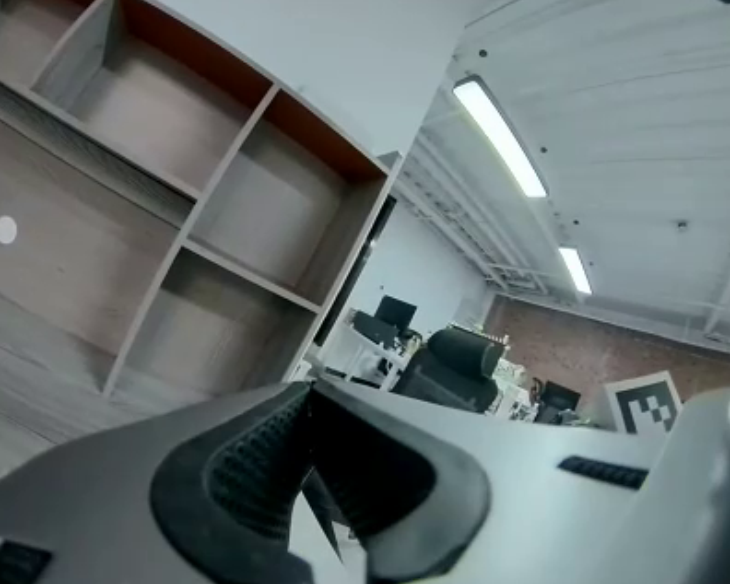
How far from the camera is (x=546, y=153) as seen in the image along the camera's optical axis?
6.946ft

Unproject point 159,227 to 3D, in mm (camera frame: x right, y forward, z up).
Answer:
(-346, 381, 103)

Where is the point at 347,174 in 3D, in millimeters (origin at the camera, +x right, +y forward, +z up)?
(-30, 531, 238)

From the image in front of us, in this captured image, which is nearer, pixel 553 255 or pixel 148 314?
pixel 148 314

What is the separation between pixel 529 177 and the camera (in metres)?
1.90

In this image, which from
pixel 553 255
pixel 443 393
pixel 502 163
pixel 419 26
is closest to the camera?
pixel 419 26

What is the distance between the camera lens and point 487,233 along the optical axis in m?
3.75

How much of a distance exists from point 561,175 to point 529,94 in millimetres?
957

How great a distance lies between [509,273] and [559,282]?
84.3 centimetres

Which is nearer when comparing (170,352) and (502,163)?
(170,352)

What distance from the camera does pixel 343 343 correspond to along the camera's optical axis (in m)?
3.74

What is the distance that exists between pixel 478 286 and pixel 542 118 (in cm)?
378.2

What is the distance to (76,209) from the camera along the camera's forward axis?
29.2cm

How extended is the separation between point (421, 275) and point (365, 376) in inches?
68.48

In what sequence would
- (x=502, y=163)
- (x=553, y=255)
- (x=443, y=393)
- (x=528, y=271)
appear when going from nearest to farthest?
(x=443, y=393) < (x=502, y=163) < (x=553, y=255) < (x=528, y=271)

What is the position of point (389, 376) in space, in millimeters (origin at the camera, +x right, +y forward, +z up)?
(261, 2837, -854)

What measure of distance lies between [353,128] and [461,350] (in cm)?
104.3

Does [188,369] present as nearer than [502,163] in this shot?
Yes

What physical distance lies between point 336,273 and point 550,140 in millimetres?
2487

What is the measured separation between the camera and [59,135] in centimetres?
23.3

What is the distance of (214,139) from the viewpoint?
1.299ft

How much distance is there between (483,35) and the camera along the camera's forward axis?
133.0 cm

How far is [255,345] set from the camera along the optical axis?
537 mm
